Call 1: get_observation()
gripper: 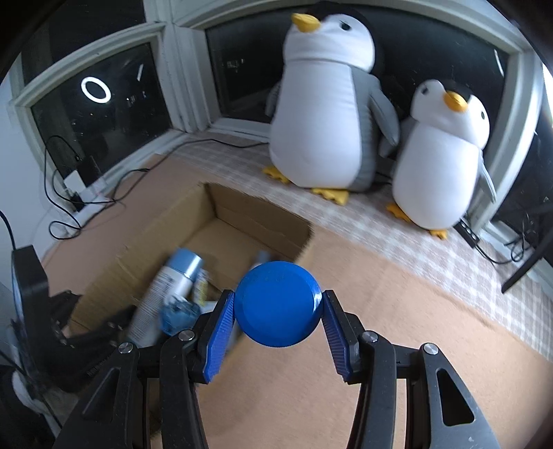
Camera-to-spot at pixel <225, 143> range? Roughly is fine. ~44 centimeters
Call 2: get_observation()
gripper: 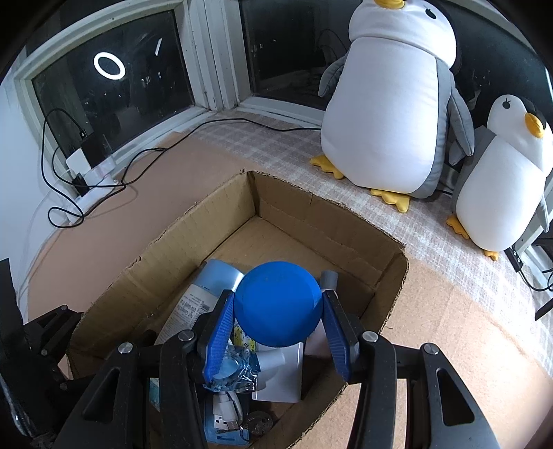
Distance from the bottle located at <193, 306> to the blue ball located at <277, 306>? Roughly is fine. ~8 centimeters
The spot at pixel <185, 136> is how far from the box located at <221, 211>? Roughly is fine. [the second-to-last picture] ~41 centimeters
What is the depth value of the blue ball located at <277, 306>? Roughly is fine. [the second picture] ~11 centimeters
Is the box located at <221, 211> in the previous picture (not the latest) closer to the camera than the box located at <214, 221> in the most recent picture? no
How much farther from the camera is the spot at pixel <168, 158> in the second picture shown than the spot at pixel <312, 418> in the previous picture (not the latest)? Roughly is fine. 21 centimeters
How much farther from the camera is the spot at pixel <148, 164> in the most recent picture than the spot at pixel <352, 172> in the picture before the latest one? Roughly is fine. 8 centimeters
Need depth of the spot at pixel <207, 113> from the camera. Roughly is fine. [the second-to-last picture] ~51 centimeters
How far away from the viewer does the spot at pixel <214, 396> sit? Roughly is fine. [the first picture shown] ~16 centimeters
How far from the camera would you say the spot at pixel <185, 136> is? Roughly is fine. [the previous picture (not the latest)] ~53 centimeters
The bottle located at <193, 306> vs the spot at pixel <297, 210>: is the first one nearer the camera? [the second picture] yes
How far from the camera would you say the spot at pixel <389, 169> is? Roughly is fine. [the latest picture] ~21 centimeters
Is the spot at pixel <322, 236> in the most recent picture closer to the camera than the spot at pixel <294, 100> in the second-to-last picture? yes
